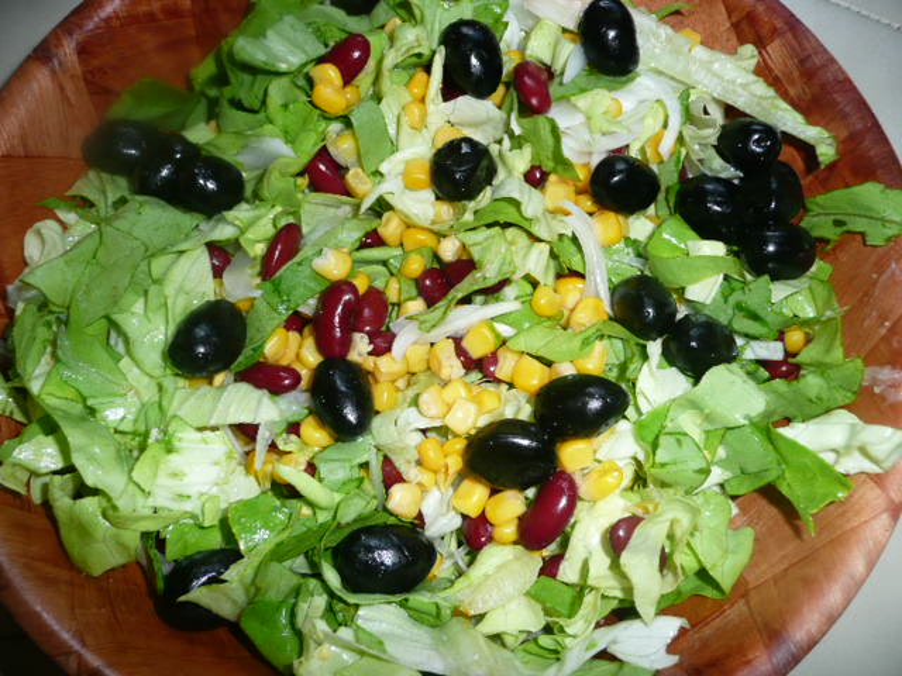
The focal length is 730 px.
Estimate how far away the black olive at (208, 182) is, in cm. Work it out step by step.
Opposite edges: (180, 186), (245, 186)
Real span ≈ 1.9 cm
Apparent span = 245 - 180 = 65 px
Depth = focal length · real span / apparent span = 730 · 1.9 / 65 = 21.3 cm
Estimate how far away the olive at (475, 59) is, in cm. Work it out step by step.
Opposite edges: (473, 19), (473, 98)
Real span ≈ 2.4 cm
Apparent span = 98 - 19 = 79 px
Depth = focal length · real span / apparent span = 730 · 2.4 / 79 = 22.2 cm
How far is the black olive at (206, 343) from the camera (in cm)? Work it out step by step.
Opposite edges: (168, 344), (245, 343)
Real span ≈ 2.1 cm
Apparent span = √((245 - 168)² + (344 - 343)²) = 77 px
Depth = focal length · real span / apparent span = 730 · 2.1 / 77 = 19.9 cm
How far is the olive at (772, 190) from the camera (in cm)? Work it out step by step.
Opposite edges: (740, 191), (803, 191)
Real span ≈ 1.9 cm
Apparent span = 803 - 740 = 63 px
Depth = focal length · real span / apparent span = 730 · 1.9 / 63 = 22.0 cm
